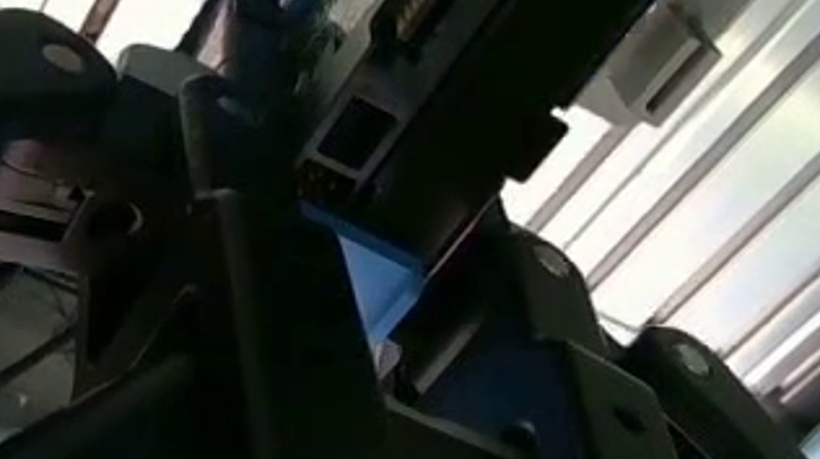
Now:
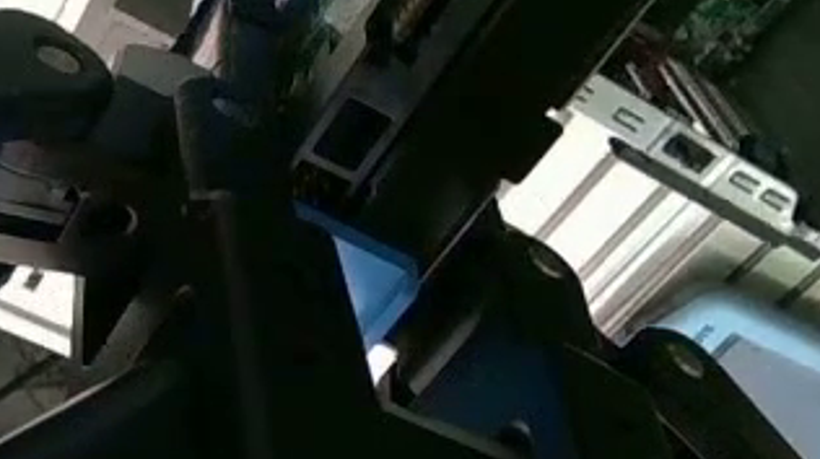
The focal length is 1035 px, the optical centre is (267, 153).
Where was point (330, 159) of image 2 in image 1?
moved
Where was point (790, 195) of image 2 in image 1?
out of view
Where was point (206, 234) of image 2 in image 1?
on the gripper
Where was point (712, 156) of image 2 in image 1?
out of view
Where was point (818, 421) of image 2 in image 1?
out of view
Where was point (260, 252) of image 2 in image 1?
on the gripper
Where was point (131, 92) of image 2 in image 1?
on the gripper
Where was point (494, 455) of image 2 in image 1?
on the gripper
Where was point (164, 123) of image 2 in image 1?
on the gripper
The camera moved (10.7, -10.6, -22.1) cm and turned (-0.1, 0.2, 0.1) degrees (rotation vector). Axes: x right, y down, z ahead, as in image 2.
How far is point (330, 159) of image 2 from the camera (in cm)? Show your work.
Same point in image 1: it moved, so can't triangulate
Depth by eye ≈ 12.3 cm
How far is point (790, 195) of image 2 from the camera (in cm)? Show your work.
Same point in image 1: out of view, so can't triangulate
Depth by eye ≈ 37.0 cm
